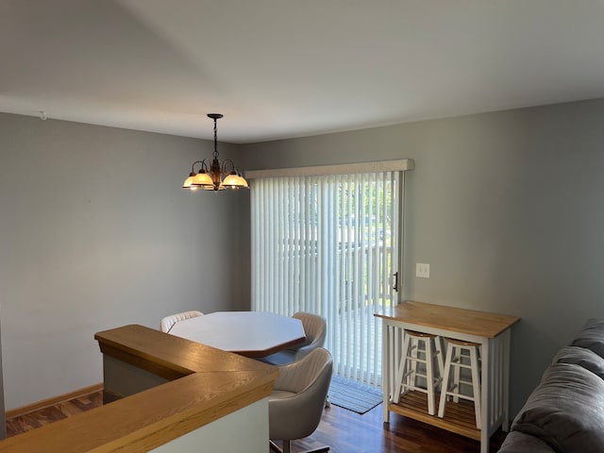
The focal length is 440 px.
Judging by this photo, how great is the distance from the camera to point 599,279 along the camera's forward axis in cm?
291

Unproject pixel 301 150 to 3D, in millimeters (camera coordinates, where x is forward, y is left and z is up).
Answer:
(4523, 5, 777)

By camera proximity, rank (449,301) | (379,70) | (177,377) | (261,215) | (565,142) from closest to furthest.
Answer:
1. (177,377)
2. (379,70)
3. (565,142)
4. (449,301)
5. (261,215)

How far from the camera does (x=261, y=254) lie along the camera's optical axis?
4820mm

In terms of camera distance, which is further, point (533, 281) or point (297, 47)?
point (533, 281)

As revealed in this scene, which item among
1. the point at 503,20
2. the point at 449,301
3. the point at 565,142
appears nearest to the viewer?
the point at 503,20

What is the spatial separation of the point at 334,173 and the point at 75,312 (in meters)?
2.59

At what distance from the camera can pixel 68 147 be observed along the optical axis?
12.2 feet

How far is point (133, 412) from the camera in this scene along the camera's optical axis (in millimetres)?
1023

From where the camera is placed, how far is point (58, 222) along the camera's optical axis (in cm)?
369

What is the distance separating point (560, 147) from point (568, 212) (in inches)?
17.7

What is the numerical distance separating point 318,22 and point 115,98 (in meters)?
1.76

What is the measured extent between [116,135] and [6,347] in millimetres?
1962

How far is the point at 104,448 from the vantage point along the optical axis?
2.91ft

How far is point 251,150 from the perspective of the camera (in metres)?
5.04

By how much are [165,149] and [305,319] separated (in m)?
2.18

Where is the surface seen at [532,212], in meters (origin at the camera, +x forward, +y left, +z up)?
(3.15, -1.64, 0.10)

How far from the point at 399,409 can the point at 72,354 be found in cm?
278

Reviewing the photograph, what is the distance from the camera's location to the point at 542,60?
6.86 ft

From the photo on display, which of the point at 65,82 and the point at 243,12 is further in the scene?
the point at 65,82

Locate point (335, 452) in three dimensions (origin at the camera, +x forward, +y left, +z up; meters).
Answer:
(3.01, -0.23, -1.54)

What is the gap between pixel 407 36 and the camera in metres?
1.77

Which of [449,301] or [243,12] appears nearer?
[243,12]
